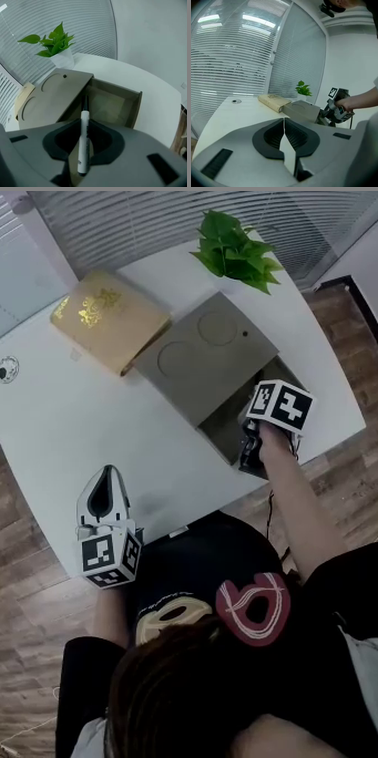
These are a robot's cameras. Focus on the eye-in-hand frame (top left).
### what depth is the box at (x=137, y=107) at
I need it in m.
0.090

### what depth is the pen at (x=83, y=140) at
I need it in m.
0.092

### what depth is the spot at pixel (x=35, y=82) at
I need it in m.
0.321

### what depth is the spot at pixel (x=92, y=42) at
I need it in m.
0.450

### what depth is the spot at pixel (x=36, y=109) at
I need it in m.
0.112

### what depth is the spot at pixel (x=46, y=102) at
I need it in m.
0.118

